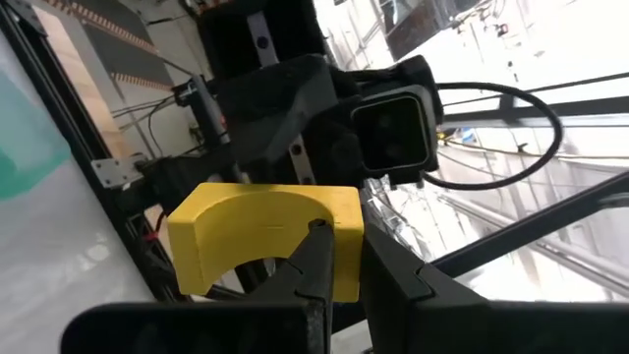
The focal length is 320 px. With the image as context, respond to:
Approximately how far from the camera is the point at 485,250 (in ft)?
1.917

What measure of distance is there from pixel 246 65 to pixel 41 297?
1.301 feet

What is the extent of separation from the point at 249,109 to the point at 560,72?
285.4 centimetres

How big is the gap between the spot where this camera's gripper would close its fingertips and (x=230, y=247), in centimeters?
4.1

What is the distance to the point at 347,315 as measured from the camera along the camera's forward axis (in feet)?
1.859

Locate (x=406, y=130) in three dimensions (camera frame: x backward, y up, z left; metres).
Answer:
(-0.191, 0.030, -0.054)

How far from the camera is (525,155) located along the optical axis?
9.950 ft

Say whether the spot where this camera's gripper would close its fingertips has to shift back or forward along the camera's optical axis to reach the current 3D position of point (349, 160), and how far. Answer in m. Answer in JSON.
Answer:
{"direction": "forward", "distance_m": 0.085}

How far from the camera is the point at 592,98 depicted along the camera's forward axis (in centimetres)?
131.3

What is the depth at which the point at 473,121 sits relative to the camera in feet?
7.234

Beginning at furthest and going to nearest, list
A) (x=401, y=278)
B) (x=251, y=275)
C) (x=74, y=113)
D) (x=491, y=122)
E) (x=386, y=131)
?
(x=491, y=122)
(x=251, y=275)
(x=74, y=113)
(x=386, y=131)
(x=401, y=278)

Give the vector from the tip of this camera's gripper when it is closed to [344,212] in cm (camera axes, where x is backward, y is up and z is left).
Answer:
(1.6, 0.9, 0.2)

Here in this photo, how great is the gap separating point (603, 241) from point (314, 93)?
342.8cm

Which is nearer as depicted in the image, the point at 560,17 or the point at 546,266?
the point at 560,17

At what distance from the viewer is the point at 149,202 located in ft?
1.818

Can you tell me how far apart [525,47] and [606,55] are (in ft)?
1.981

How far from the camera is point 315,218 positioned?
10.5 cm

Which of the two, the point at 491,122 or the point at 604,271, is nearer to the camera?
the point at 491,122

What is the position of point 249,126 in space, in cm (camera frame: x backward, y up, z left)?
(-12.6, 2.1, 2.7)

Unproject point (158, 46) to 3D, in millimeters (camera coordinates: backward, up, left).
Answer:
(-3745, 1580, 1881)

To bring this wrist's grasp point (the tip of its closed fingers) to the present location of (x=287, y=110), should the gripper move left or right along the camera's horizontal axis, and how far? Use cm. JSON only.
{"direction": "left", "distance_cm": 2.2}

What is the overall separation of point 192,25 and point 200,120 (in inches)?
197.52

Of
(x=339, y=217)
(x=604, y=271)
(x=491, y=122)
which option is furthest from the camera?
(x=604, y=271)

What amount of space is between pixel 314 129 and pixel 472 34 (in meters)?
3.248

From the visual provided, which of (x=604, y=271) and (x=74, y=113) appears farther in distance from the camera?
(x=604, y=271)

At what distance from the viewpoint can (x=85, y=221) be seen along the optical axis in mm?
483

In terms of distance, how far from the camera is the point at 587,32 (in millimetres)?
1995
